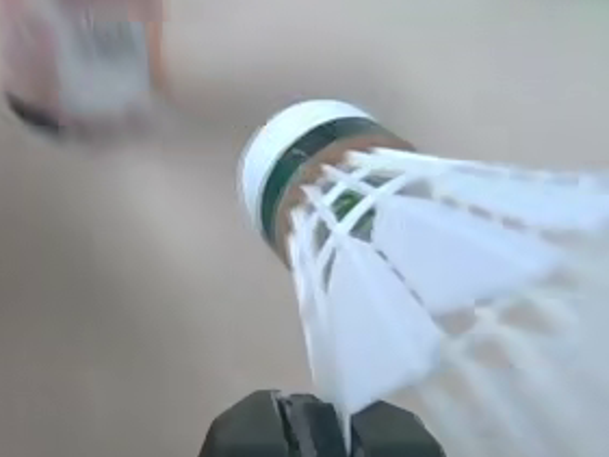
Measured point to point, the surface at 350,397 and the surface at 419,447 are 0.017 metres apart.
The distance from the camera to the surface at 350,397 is 0.090 metres.
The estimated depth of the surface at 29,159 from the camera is 0.288 metres.
